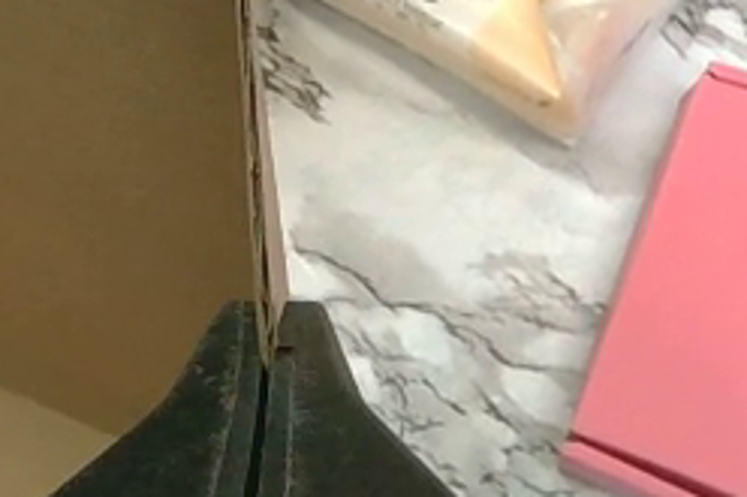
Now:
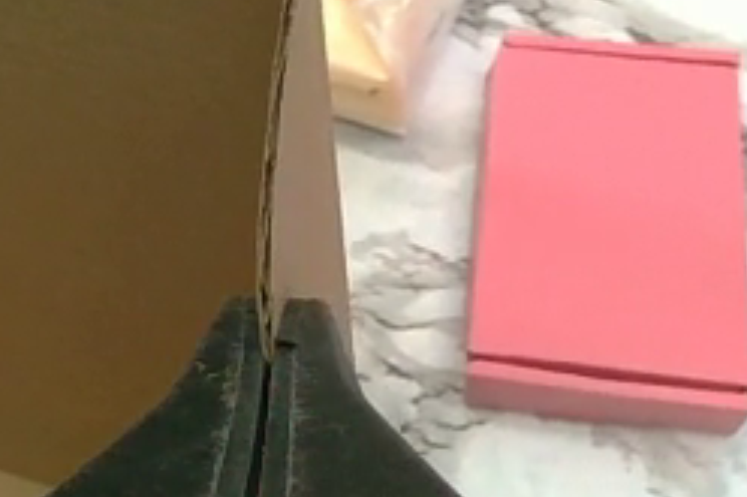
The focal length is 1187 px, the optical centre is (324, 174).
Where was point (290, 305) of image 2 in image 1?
on the gripper
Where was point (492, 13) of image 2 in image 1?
[711, 18]
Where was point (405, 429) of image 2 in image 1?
[488, 477]
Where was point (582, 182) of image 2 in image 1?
out of view
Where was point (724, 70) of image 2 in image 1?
out of view
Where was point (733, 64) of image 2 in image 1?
out of view
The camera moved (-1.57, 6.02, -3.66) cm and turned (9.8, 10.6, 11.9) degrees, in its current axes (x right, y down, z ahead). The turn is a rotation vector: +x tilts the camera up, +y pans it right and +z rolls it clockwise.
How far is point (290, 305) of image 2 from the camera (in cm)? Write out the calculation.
In image 1: it moves with the camera, so can't triangulate
Depth ≈ 14.0 cm
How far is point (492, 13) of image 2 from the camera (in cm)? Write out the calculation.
In image 1: (711, 18)
Lens distortion: small
With the camera's turn undone = (711, 18) rotated by (-9.8, -10.6, -11.9) degrees = (460, 173)
Shift in y = 173 - 13 = 160 px
Pixels from centre = 173 - 174 = -1 px
Depth = (focal length * move down - pixels from centre * move ahead) / shift = (1187 * 6.02 - (-1) * (-3.66)) / 160 = (7145.74 - 3.66) / 160 = 7142.08 / 160 = 44.6 cm
